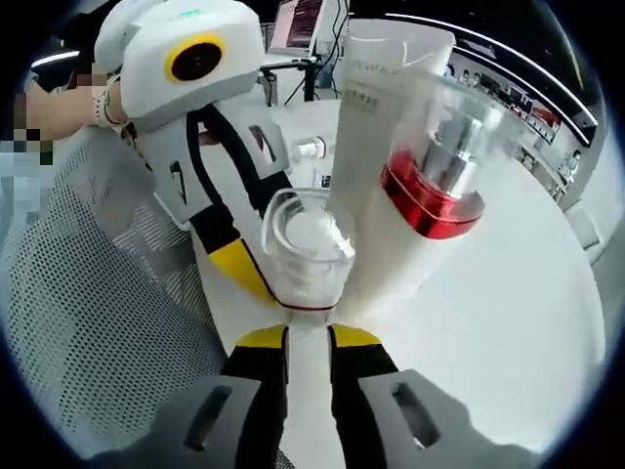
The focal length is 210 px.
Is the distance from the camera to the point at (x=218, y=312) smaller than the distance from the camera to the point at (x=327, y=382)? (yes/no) No.
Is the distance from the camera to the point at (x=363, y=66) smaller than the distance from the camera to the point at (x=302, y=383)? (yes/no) Yes.
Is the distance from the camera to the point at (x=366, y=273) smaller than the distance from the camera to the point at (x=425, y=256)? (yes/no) No.
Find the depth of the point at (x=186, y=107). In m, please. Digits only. 0.080
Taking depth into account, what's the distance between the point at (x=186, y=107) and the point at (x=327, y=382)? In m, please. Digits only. 0.201
